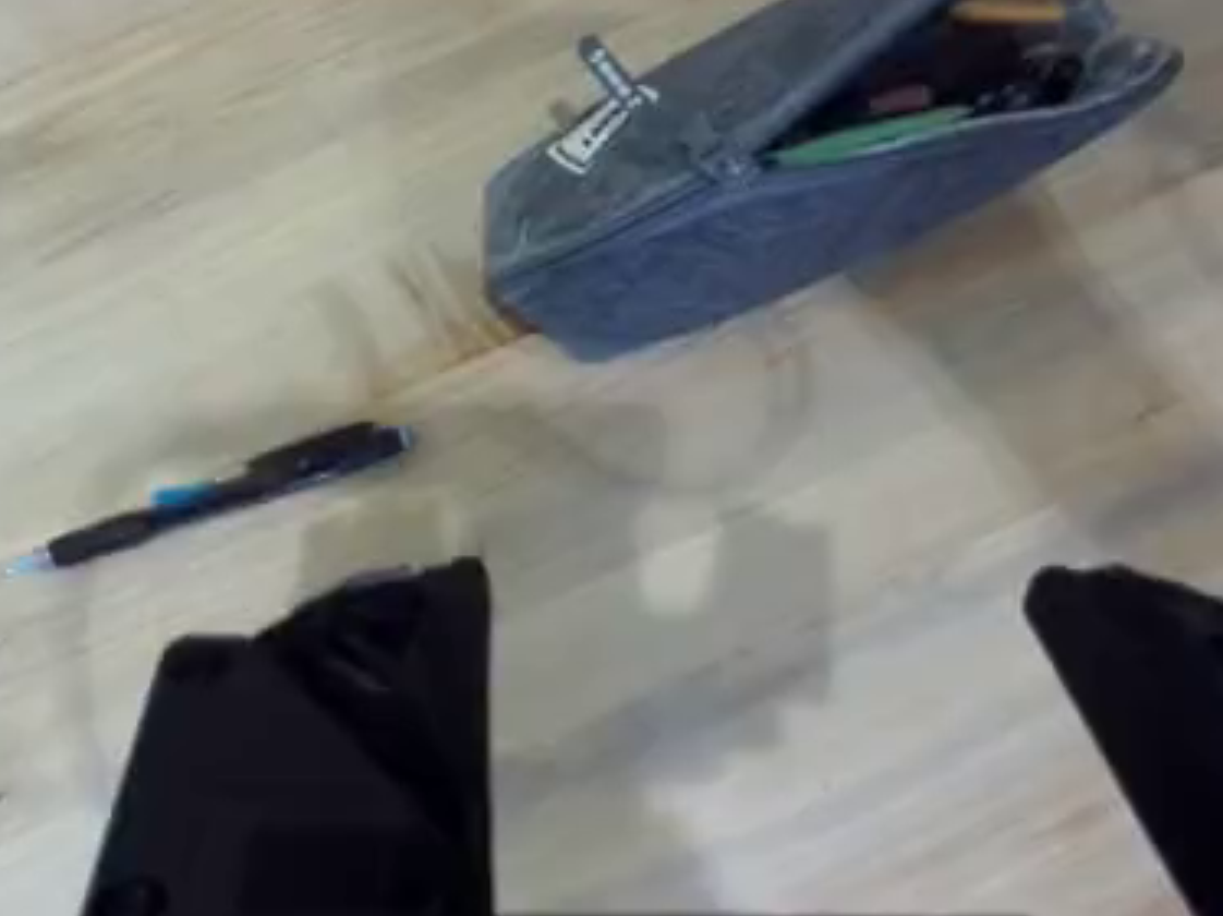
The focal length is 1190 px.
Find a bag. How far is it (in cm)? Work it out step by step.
Location: (943, 67)
Endpoints: (486, 235), (1117, 30)
Span in the image = √((1117 − 486)² + (235 − 30)²) = 663 px
Physical span ≈ 23.3 cm
Distance from the camera = focal length × physical span / span in the image = 1190 × 23.3 / 663 = 41.8 cm
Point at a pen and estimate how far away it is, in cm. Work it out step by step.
Location: (354, 446)
Endpoints: (21, 558), (409, 430)
Span in the image = √((409 − 21)² + (558 − 430)²) = 409 px
Physical span ≈ 14.4 cm
Distance from the camera = focal length × physical span / span in the image = 1190 × 14.4 / 409 = 41.9 cm
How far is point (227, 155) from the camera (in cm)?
42.7
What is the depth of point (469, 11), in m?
0.433
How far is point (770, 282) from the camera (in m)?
0.394
